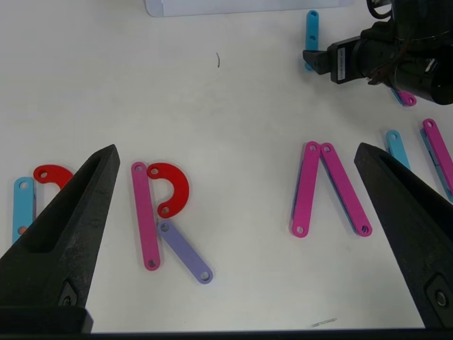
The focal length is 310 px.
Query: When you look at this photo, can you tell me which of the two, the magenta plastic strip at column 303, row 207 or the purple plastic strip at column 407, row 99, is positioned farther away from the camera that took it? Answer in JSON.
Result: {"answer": "purple plastic strip"}
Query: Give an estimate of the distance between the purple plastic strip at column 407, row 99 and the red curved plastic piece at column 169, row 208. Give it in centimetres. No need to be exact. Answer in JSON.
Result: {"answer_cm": 40}
